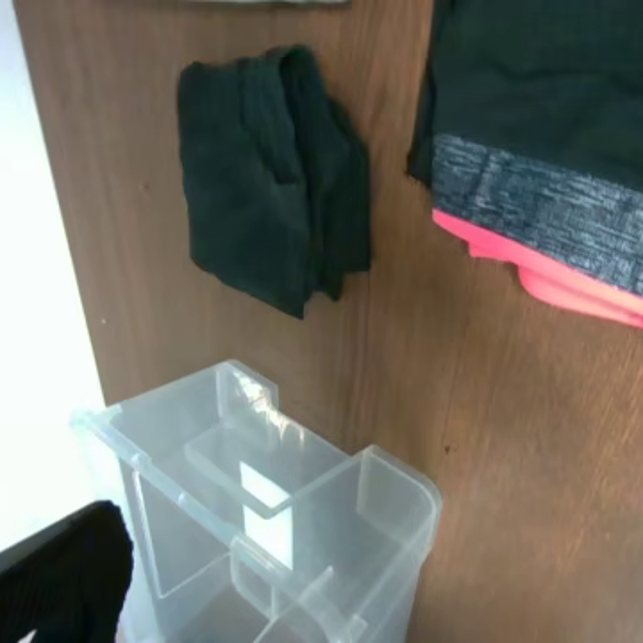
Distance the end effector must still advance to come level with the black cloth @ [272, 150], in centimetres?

28.5 centimetres

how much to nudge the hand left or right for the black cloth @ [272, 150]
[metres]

left by 0.081 metres

